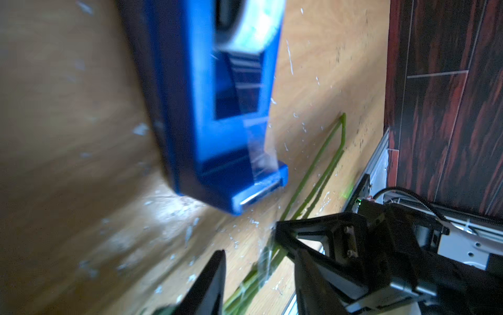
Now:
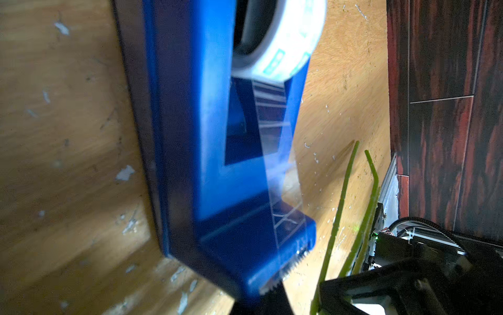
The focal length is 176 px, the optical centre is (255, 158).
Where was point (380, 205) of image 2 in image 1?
[366, 175]
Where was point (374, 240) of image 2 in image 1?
[357, 205]
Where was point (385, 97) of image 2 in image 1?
[382, 70]
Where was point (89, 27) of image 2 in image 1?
[105, 7]
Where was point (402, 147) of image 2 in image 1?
[395, 122]
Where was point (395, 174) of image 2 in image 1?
[386, 148]
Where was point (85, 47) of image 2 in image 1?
[104, 24]
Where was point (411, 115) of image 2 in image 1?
[407, 89]
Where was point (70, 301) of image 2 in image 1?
[109, 218]
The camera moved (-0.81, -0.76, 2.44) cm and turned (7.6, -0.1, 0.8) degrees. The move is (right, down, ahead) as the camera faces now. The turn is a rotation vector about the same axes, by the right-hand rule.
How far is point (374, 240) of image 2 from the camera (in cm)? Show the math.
In image 1: (357, 205)
Lens distortion: small, but non-square pixels can throw off triangulation
Estimated depth ≈ 36.8 cm
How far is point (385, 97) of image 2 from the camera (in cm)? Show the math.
In image 1: (382, 70)
Lens distortion: small, but non-square pixels can throw off triangulation
Estimated depth ≈ 43.3 cm
